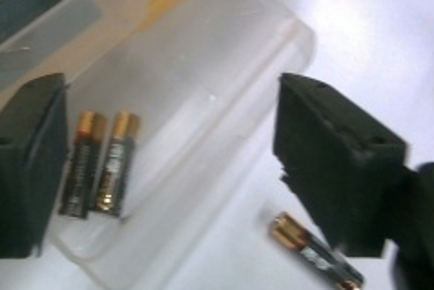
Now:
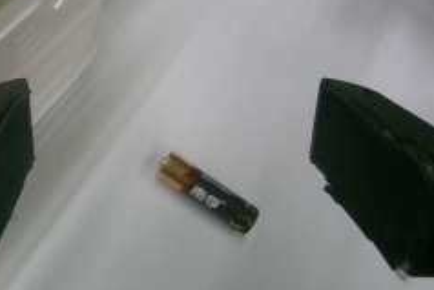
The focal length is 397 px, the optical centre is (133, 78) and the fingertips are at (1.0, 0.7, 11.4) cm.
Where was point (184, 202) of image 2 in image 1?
[294, 259]
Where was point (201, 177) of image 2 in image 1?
[313, 241]
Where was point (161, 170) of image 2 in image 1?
[275, 228]
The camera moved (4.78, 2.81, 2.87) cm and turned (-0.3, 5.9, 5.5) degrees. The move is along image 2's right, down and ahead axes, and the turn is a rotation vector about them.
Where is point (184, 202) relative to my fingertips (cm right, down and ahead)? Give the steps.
Match in image 1: (294, 259)
Lens distortion: small
With the camera's turn undone = (294, 259) rotated by (0.3, -5.9, -5.5) degrees = (264, 236)
Shift in x = 264 − 184 = 80 px
Pixels from centre = 264 − 133 = 131 px
Depth = (focal length × move right − pixels from centre × move ahead) / shift = (397 × 4.78 − 131 × 2.87) / 80 = (1897.66 − 375.97) / 80 = 1521.69 / 80 = 19.0 cm
Right of the camera = (x − centre x) × depth / focal length = (184 − 133) × 19.0 / 397 = 2.4 cm
Down from the camera = (y − centre y) × depth / focal length = (202 − 78) × 19.0 / 397 = 5.9 cm
Offset = (right, down, depth) − fingertips = (2.4, 5.9, 19.0) − (1.0, 0.7, 11.4) = (1.4, 5.2, 7.6) cm
If I closed now, would that point be between the fingertips? no
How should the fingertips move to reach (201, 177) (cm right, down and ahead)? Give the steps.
Match in image 1: (313, 241)
Lens distortion: small
With the camera's turn undone = (313, 241) rotated by (0.3, -5.9, -5.5) degrees = (279, 217)
Shift in x = 279 − 201 = 78 px
Pixels from centre = 279 − 133 = 146 px
Depth = (focal length × move right − pixels from centre × move ahead) / shift = (397 × 4.78 − 146 × 2.87) / 78 = (1897.66 − 419.02) / 78 = 1478.64 / 78 = 19.0 cm
Right of the camera = (x − centre x) × depth / focal length = (201 − 133) × 19.0 / 397 = 3.3 cm
Down from the camera = (y − centre y) × depth / focal length = (177 − 78) × 19.0 / 397 = 4.7 cm
Offset = (right, down, depth) − fingertips = (3.3, 4.7, 19.0) − (1.0, 0.7, 11.4) = (2.3, 4.0, 7.6) cm
If I closed now, would that point be between the fingertips? no
